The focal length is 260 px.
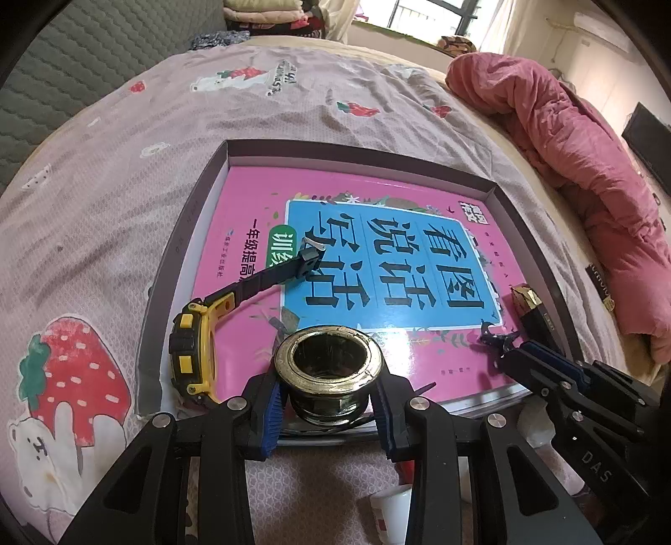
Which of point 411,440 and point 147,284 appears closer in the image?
point 411,440

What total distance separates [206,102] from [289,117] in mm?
149

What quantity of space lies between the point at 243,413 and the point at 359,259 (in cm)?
13.3

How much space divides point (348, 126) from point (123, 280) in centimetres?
31.9

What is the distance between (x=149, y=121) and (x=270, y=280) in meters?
0.340

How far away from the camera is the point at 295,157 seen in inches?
8.70

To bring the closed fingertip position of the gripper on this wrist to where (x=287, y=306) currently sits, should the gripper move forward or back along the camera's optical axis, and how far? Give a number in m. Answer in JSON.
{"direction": "forward", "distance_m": 0.023}

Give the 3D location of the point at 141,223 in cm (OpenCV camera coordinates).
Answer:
(-15.2, -5.1, 16.2)

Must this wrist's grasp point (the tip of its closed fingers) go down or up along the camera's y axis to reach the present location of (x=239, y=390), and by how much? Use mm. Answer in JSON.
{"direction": "down", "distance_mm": 19}

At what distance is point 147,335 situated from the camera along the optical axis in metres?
0.101

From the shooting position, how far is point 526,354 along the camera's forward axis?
0.122 metres

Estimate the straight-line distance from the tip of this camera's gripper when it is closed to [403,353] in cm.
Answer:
4.8

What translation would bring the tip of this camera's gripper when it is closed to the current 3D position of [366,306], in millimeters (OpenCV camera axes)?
(22, -23, 32)

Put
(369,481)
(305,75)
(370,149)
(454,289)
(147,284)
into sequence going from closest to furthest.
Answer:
(369,481)
(147,284)
(454,289)
(370,149)
(305,75)

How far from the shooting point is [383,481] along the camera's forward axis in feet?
0.383

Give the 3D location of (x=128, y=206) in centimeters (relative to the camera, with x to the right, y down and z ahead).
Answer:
(-17.6, -7.0, 16.6)

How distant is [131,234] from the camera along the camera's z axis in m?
0.155

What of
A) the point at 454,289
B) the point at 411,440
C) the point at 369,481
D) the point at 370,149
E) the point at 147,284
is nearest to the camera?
the point at 411,440

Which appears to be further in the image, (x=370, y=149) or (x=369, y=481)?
(x=370, y=149)

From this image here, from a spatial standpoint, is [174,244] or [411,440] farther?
[174,244]

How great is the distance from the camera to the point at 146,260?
0.495 ft

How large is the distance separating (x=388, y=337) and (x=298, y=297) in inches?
2.38

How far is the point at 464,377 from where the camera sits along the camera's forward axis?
0.146 metres

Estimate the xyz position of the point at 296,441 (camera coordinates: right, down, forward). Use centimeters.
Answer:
(-1.6, 6.9, 10.1)

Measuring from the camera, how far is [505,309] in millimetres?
184

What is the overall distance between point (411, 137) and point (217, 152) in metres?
0.297

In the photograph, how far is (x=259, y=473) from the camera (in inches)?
4.14
